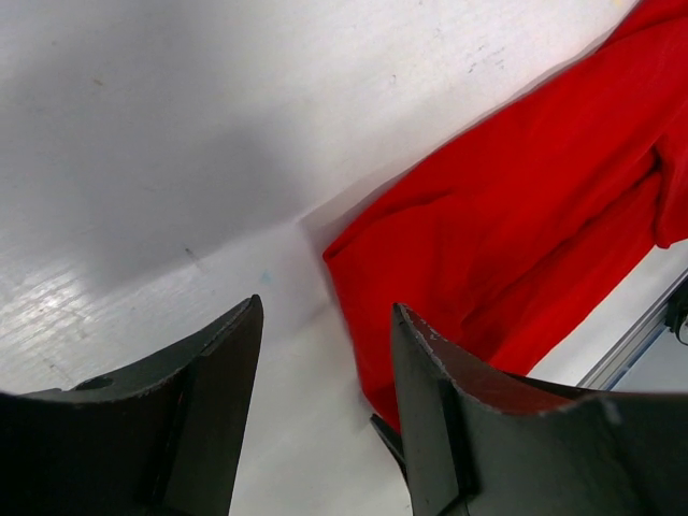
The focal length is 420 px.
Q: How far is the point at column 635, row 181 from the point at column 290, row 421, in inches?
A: 12.9 in.
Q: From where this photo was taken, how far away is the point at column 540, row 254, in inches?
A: 11.7 in.
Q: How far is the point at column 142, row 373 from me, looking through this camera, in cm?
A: 8.2 cm.
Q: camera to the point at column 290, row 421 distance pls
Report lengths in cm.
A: 23.6 cm.
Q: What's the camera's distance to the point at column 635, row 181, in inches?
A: 13.3 in.
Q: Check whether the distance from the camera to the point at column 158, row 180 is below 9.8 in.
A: Yes.
